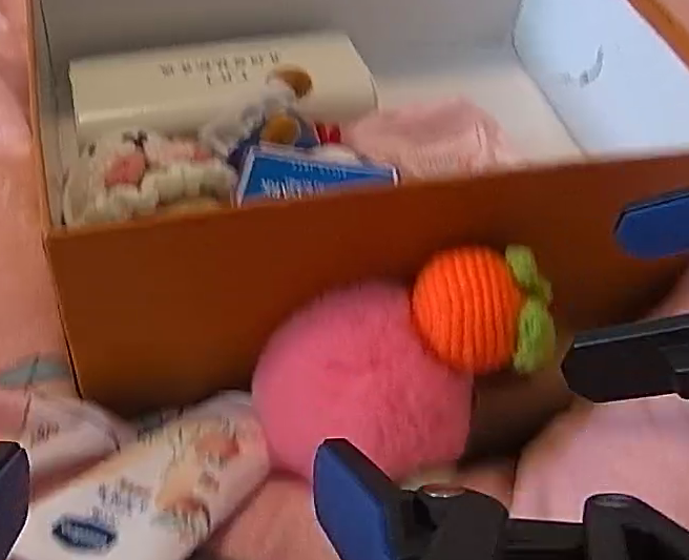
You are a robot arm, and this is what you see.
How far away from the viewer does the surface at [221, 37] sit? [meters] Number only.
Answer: 0.424
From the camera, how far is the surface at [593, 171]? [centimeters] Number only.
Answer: 26.3
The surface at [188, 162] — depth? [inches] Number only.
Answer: 11.0
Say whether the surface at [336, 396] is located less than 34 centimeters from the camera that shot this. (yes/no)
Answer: yes
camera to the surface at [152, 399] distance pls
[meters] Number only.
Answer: 0.292
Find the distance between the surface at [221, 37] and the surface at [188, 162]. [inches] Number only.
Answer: 6.8
